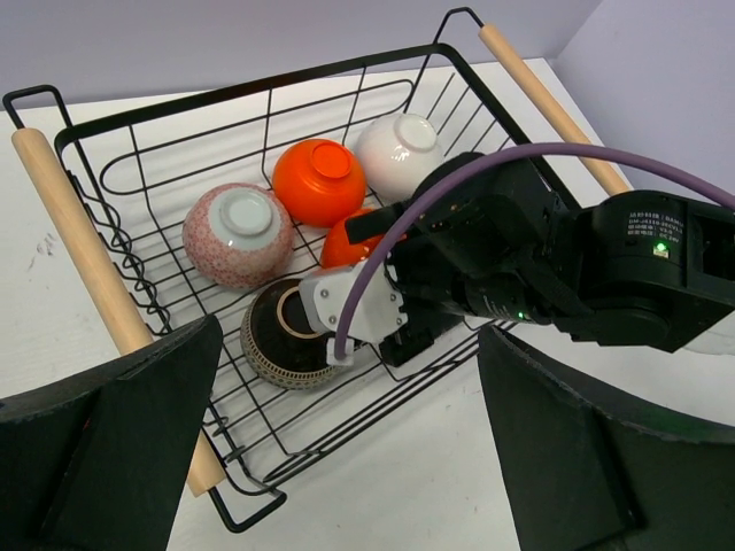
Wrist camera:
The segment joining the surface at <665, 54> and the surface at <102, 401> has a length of 0.906 m.
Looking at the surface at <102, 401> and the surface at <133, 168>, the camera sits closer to the surface at <102, 401>.
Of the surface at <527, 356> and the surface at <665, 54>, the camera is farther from the surface at <665, 54>.
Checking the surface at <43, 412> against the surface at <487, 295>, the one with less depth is the surface at <43, 412>.
